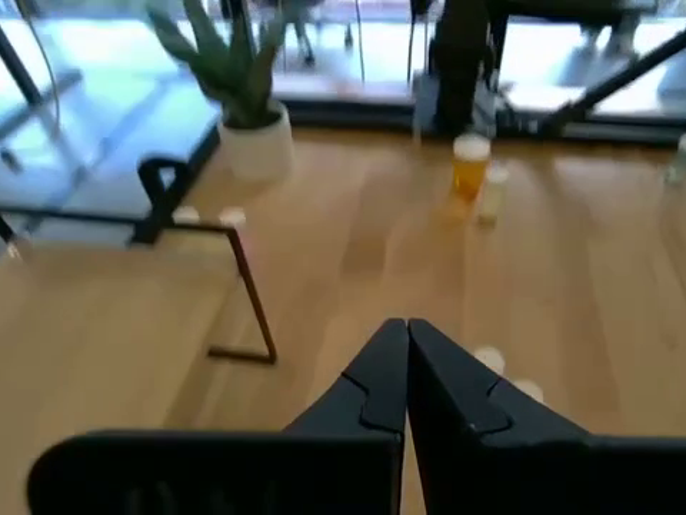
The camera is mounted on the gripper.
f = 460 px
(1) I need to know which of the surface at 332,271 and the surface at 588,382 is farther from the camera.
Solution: The surface at 332,271.
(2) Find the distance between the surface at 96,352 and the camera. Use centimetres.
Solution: Approximately 30.5 cm.
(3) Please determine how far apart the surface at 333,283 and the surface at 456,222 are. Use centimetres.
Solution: Approximately 18.1 cm.
